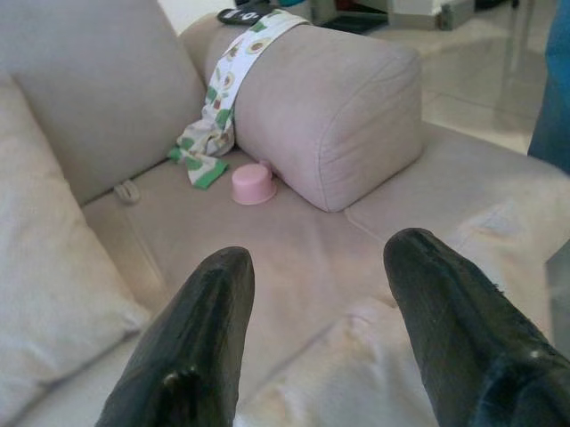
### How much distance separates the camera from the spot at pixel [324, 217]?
561 mm

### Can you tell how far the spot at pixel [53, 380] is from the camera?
427 mm

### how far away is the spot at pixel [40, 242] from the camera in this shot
455 mm

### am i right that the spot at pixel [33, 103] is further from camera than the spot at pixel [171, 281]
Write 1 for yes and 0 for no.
1

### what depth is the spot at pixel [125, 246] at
635 mm

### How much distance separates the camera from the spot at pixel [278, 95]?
589 mm

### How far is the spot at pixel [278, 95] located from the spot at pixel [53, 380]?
496 mm

